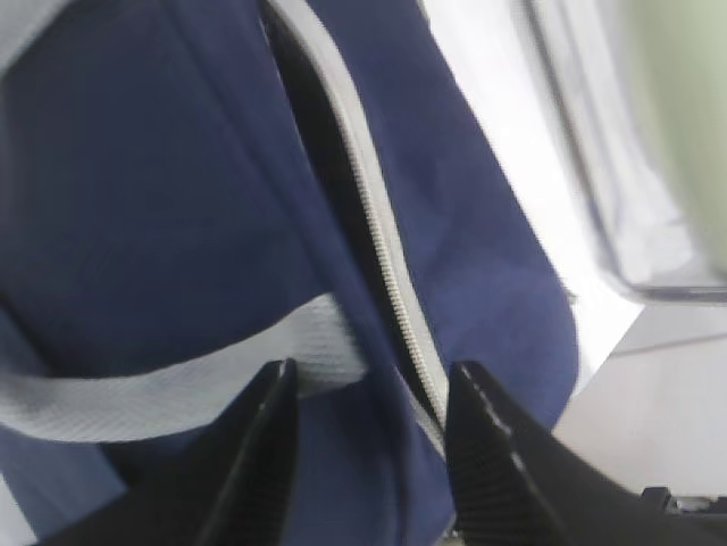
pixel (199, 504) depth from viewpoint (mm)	68
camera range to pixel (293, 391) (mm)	110
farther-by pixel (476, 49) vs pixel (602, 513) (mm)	389
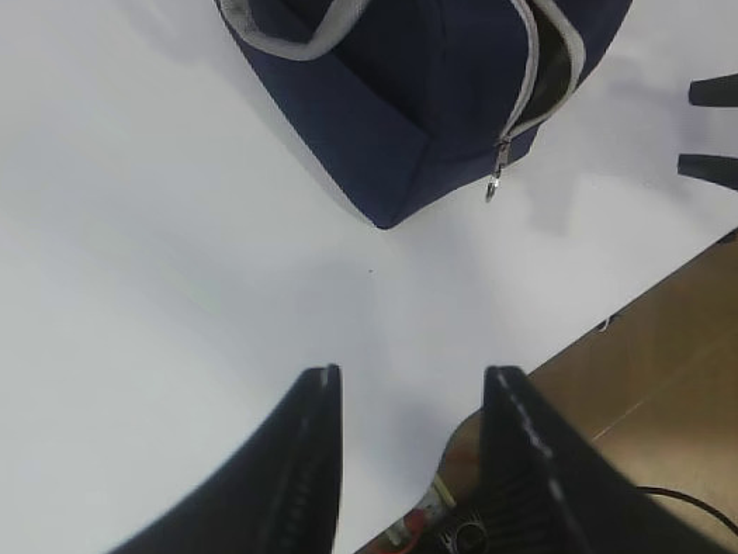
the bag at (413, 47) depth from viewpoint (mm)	350
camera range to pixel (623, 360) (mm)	1297
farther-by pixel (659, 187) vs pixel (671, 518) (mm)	463
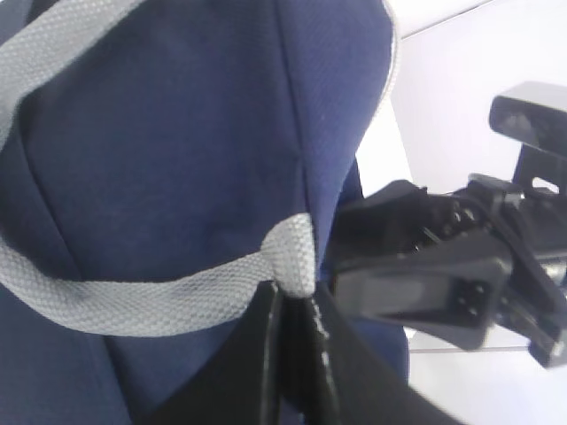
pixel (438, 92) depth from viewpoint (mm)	945
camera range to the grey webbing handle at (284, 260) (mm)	108
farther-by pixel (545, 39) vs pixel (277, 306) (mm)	723
